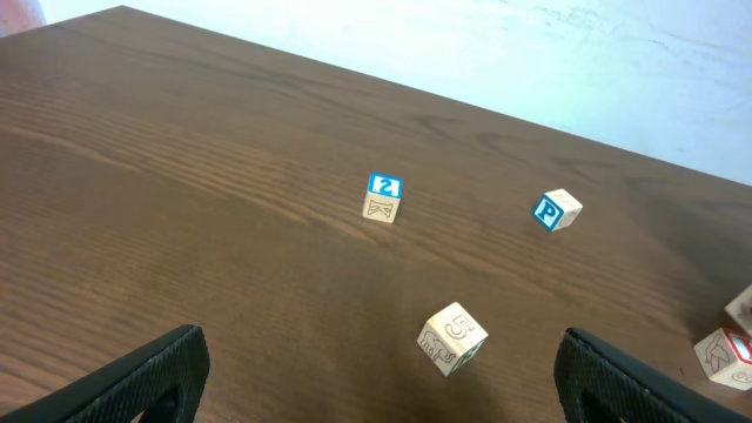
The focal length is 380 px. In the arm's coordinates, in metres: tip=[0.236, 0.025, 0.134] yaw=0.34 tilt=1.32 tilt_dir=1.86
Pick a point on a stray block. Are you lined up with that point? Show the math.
Stray block: pixel (724, 348)
Where the gripper would land if lowered vertically: below the picture
Gap right in the picture ≈ 0.289 m
Gap up in the picture ≈ 0.099 m
Picture right, in the arm's axes = (cos(yaw), sin(yaw)) = (cos(0.34), sin(0.34)) = (0.943, 0.333)
Picture up, in the arm's axes = (-sin(yaw), cos(yaw)) = (-0.333, 0.943)
Move = gap right · picture right + gap up · picture up = 0.289 · (0.943, 0.333) + 0.099 · (-0.333, 0.943) = (0.240, 0.190) m
Target = tip + move = (0.236, 0.025) + (0.240, 0.190) = (0.476, 0.215) m
Distance to move = √(0.240² + 0.190²) = 0.306 m
Lined up (within 0.02 m)? 0.306 ≥ 0.02, so no
